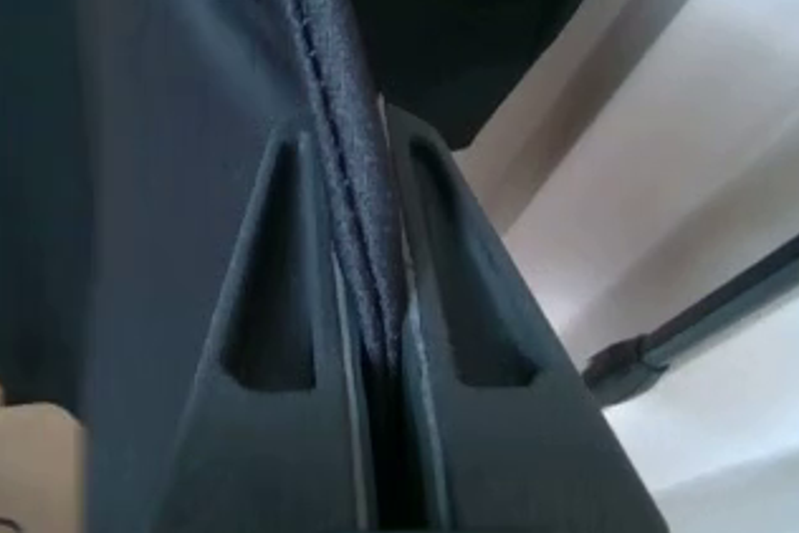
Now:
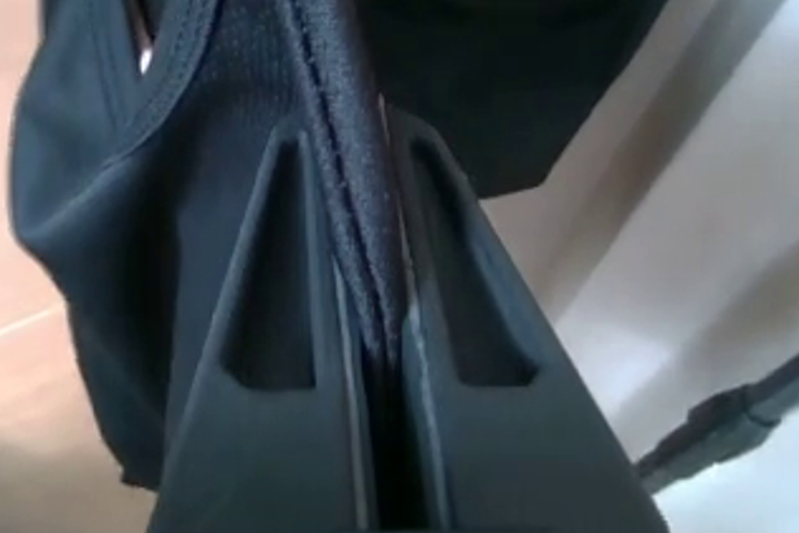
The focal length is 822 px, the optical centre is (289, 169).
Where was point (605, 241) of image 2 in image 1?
[525, 203]
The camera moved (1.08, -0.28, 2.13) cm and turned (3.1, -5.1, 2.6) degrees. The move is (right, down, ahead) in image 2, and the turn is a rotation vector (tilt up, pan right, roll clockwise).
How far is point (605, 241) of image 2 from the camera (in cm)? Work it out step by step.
In image 1: (525, 203)
Lens distortion: small
With the camera's turn undone = (525, 203) rotated by (-3.1, 5.1, -2.6) degrees = (610, 237)
Disparity in x = 610 - 605 = 5 px, too small to triangulate
Estimated depth ≈ 76.5 cm
